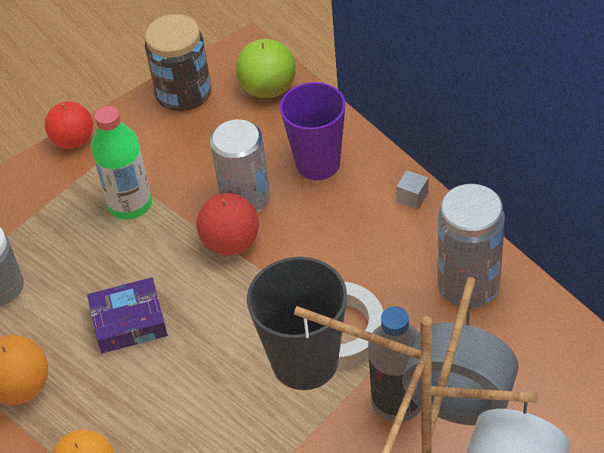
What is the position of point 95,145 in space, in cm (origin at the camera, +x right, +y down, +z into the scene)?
(-25.9, -10.2, 169.9)

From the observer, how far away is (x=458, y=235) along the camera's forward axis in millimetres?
1554

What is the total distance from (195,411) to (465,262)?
36.1 cm

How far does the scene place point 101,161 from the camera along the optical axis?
1.704 metres

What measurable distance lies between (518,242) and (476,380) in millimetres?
768

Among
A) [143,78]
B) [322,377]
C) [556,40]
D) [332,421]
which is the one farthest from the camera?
[143,78]

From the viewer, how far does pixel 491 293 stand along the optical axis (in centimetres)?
164.1

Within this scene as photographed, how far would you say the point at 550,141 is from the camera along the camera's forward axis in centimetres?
181.3

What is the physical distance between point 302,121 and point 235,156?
15.5cm

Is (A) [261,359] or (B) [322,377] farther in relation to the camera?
(A) [261,359]

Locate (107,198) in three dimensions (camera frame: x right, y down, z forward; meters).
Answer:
(-0.253, -0.037, 1.766)

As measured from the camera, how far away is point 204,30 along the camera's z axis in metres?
3.332

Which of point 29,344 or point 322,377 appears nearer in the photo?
point 322,377

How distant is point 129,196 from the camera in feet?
5.746

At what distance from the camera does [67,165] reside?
1.855 meters

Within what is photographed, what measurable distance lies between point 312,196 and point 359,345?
264 mm

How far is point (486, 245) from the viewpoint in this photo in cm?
156.0
